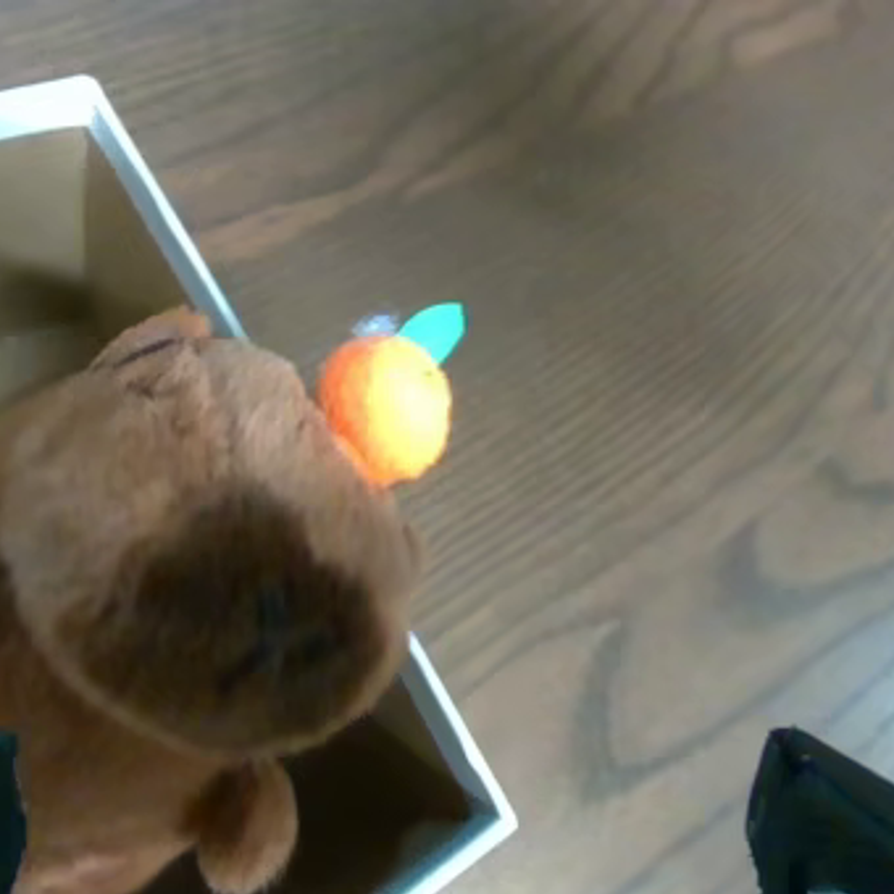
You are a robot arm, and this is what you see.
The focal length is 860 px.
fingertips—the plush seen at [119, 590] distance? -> Approximately 1.7 in.
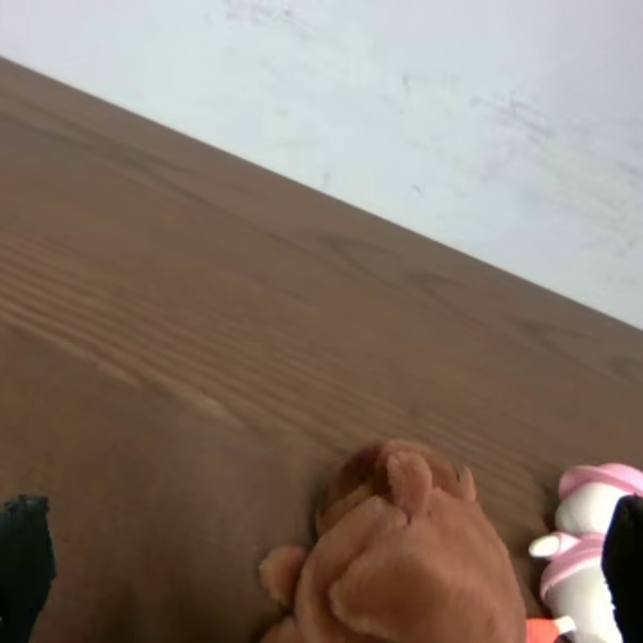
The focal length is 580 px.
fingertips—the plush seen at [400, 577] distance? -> Approximately 4.0 in.
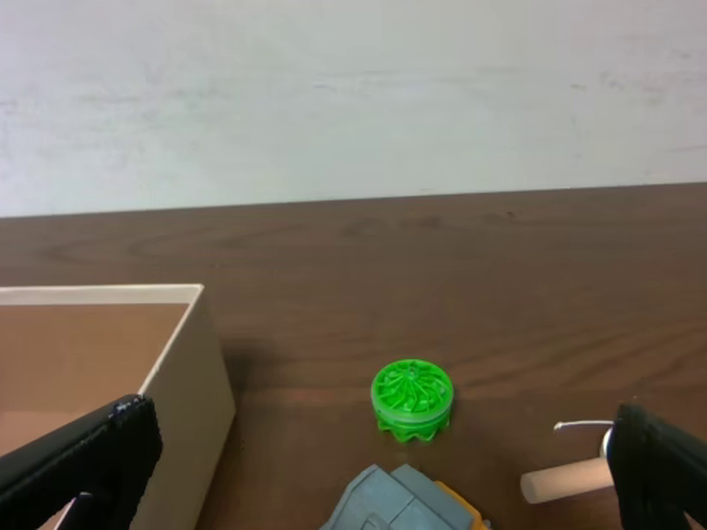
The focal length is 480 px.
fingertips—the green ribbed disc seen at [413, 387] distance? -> Approximately 8.2 in.
